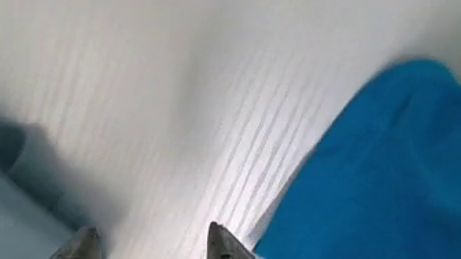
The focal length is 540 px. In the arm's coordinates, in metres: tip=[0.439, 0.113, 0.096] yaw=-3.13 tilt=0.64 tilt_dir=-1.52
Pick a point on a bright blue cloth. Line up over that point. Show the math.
Bright blue cloth: at (424, 222)
Going straight down, the gripper lands at: (160, 172)
Error right in the picture ≈ 0.095 m
Error up in the picture ≈ -0.008 m
Picture right, in the arm's axes = (cos(yaw), sin(yaw)) = (cos(-3.13), sin(-3.13)) = (-1.000, -0.012)
Picture up, in the arm's axes = (-sin(yaw), cos(yaw)) = (0.012, -1.000)
Move = error right × picture right + error up × picture up = 0.095 × (-1.000, -0.012) + (-0.008) × (0.012, -1.000) = (-0.095, 0.007) m
New position = tip + move = (0.439, 0.113) + (-0.095, 0.007) = (0.344, 0.120) m
Length of the move = √((-0.095)² + 0.007²) = 0.095 m
Lined up before the move (within 0.02 m)? 0.095 ≥ 0.02, so no
